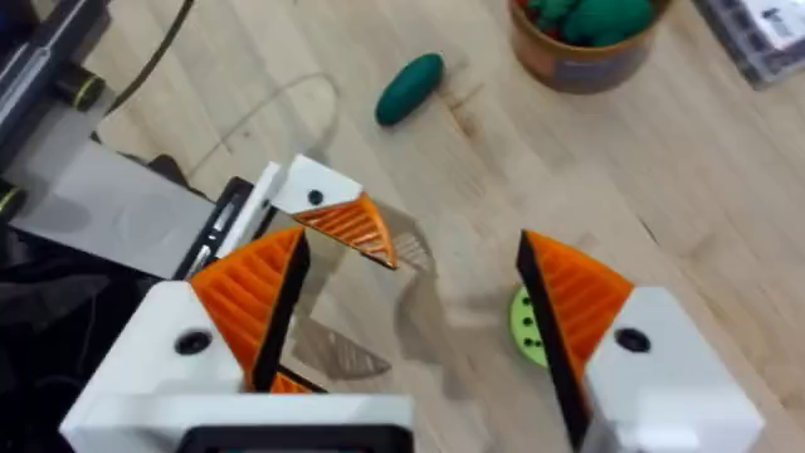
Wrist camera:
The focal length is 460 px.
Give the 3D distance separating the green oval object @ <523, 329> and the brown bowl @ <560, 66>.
approx 244 mm
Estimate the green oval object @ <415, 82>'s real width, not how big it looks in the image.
It's about 38 mm across.
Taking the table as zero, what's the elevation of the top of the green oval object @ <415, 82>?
It reaches 33 mm.
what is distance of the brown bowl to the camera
Its depth is about 413 mm.
